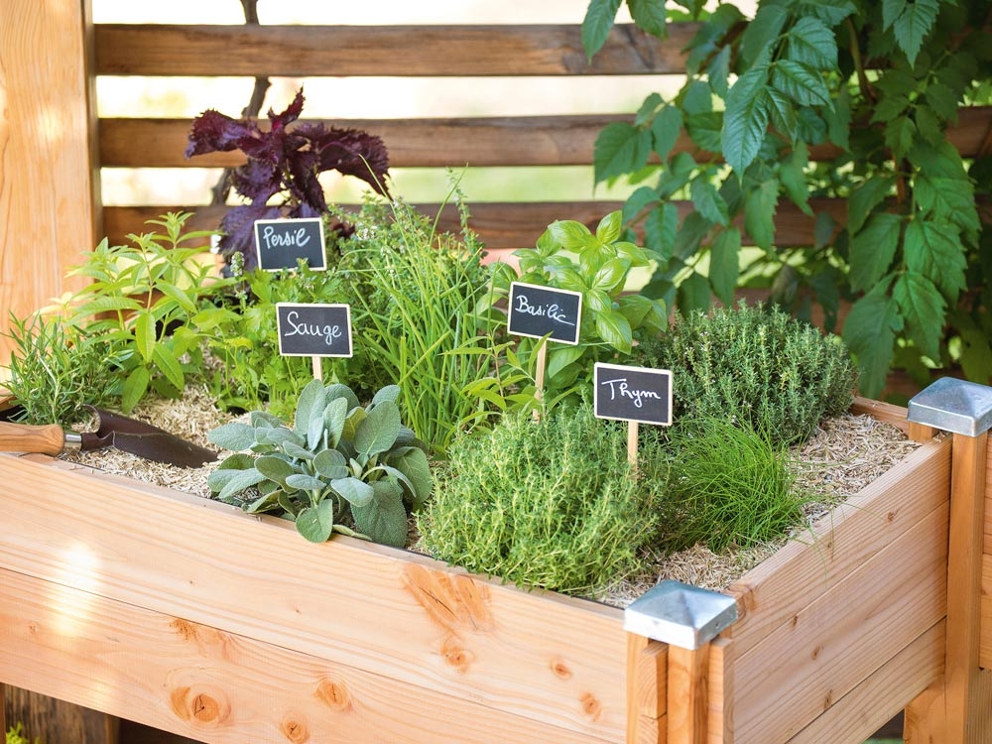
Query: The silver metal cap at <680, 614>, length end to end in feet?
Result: ~0.3 ft
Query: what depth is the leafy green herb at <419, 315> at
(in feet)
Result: ~6.0 ft
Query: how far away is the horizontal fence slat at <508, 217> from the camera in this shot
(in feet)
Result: ~8.1 ft
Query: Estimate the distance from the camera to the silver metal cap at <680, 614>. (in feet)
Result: ~4.6 ft
